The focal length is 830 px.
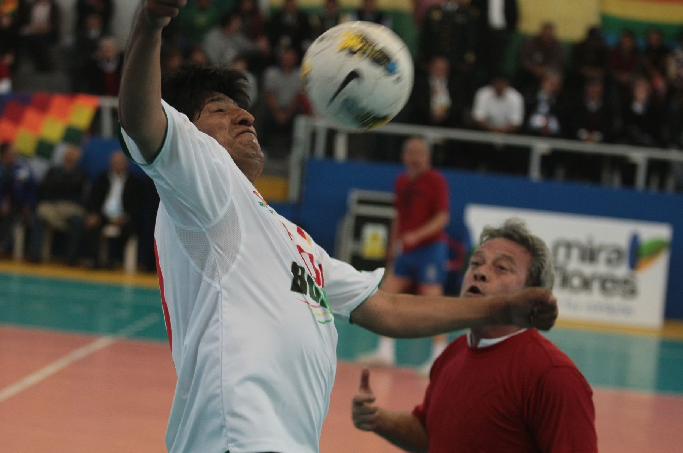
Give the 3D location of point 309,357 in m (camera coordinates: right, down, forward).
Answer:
(-0.09, 0.36, 2.28)

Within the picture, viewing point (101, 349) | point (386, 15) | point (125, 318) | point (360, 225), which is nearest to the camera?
point (101, 349)

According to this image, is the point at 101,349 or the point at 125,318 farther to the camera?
the point at 125,318

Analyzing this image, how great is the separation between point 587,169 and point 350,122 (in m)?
11.3

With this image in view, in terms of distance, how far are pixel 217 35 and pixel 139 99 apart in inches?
530

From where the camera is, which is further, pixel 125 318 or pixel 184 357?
pixel 125 318

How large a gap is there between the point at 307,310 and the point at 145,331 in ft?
22.6

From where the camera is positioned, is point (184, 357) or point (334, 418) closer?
point (184, 357)

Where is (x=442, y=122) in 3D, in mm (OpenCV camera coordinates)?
(1602, -1641, 13148)

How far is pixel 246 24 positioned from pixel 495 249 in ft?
43.0

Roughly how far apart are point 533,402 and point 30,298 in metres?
8.66

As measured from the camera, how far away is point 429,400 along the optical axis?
3.29 m

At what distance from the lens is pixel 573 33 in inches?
688

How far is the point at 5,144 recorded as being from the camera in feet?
44.7

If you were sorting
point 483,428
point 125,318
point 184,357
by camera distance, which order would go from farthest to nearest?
1. point 125,318
2. point 483,428
3. point 184,357

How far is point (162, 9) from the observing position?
1.90 metres

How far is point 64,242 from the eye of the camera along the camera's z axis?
14.0 meters

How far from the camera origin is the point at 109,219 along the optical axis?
43.5 feet

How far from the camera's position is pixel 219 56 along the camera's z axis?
48.5 ft

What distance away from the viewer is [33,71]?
617 inches

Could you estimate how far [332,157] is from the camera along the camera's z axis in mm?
13703

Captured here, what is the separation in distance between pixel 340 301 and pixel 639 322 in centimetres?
1010

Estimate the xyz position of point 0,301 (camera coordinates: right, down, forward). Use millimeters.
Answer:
(-4015, 884, 9766)
